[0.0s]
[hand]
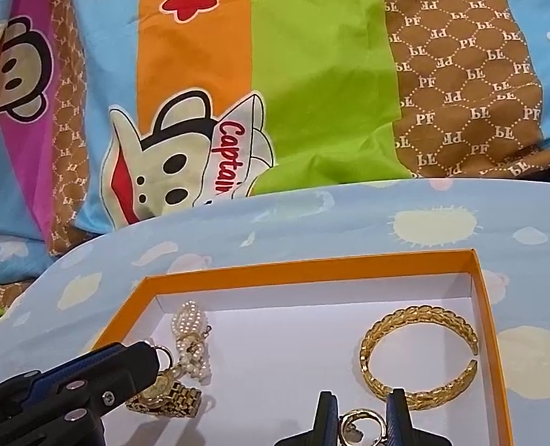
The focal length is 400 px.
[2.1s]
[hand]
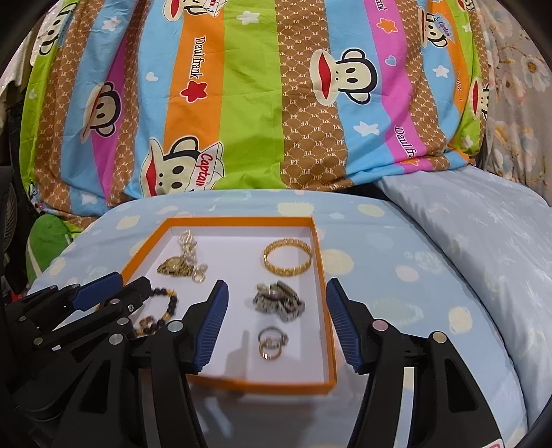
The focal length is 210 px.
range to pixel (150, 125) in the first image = 43 cm
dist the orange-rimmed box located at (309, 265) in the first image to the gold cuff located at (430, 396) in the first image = 10 cm
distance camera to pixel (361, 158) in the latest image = 43 cm
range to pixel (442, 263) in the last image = 22 cm
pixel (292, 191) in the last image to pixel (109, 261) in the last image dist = 34 cm
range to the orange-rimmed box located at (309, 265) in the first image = 22 cm
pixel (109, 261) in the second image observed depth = 24 cm
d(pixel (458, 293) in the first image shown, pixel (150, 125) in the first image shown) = 37 cm
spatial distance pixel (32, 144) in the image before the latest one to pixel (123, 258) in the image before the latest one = 35 cm
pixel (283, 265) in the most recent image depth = 24 cm
